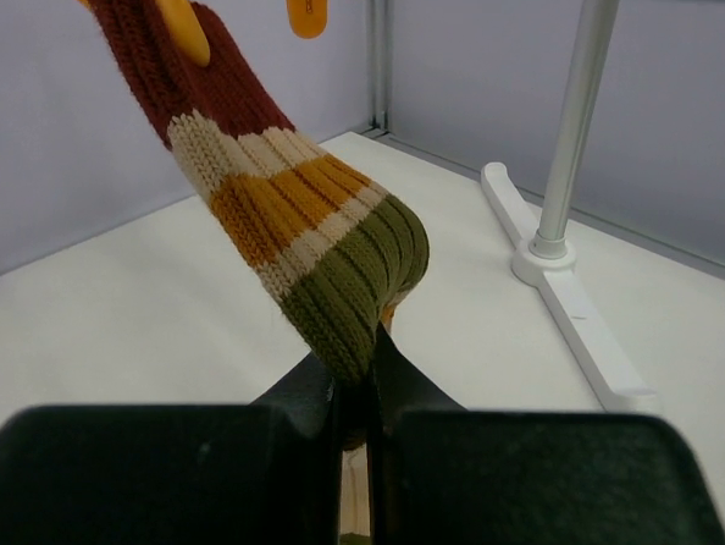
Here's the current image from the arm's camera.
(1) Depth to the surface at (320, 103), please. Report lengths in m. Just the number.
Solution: 0.736
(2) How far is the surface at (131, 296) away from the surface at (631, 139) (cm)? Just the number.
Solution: 58.3
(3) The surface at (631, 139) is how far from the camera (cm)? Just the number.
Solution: 56.3
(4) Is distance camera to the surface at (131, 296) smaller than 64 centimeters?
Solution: yes
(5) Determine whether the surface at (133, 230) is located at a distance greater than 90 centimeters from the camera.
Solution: no
